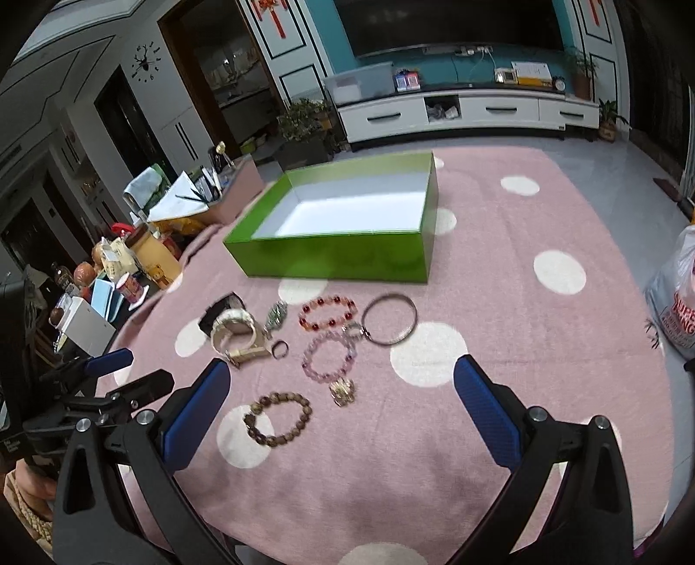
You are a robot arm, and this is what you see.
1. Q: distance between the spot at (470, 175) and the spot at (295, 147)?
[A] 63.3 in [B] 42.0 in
A
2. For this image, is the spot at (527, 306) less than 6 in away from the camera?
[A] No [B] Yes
A
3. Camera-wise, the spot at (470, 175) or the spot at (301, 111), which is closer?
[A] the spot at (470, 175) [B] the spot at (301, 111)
A
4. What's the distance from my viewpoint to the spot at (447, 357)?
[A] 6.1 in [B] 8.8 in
B
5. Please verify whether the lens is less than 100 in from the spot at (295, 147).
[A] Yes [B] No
A
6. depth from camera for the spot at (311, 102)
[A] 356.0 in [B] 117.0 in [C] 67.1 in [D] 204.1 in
C
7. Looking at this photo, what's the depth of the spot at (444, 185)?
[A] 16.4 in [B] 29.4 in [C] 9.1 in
A
